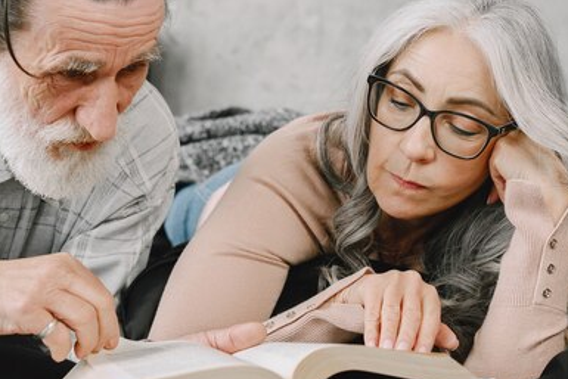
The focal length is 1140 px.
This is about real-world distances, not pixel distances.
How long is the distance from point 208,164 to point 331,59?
117 centimetres

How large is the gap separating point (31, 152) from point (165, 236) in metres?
0.84

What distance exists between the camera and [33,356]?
1313mm

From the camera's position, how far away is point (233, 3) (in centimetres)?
349

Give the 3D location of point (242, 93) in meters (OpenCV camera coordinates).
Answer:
(-0.13, -0.30, 3.55)

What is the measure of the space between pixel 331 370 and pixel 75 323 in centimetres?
26

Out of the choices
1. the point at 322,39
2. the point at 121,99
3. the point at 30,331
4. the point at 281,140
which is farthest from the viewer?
the point at 322,39

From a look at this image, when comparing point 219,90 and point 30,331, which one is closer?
point 30,331

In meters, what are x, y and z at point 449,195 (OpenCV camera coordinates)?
(0.24, 0.01, 1.71)

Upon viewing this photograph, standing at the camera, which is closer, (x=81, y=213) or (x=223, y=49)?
(x=81, y=213)

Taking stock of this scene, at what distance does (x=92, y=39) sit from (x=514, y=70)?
0.61 metres

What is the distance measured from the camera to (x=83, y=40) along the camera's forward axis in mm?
1381

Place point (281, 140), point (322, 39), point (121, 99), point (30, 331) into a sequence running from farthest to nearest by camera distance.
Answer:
point (322, 39) > point (281, 140) > point (121, 99) > point (30, 331)

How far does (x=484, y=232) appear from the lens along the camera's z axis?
1768mm

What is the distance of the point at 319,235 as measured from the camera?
178cm

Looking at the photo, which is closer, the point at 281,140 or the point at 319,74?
the point at 281,140

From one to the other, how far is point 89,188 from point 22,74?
7.6 inches

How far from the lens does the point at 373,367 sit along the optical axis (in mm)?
1178

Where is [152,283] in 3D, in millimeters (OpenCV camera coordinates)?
(-199, 143, 1732)

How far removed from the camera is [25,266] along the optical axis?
1174 millimetres

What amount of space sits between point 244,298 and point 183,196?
720 millimetres

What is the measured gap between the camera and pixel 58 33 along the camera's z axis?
4.55 ft

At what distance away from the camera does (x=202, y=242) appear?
1.65 m
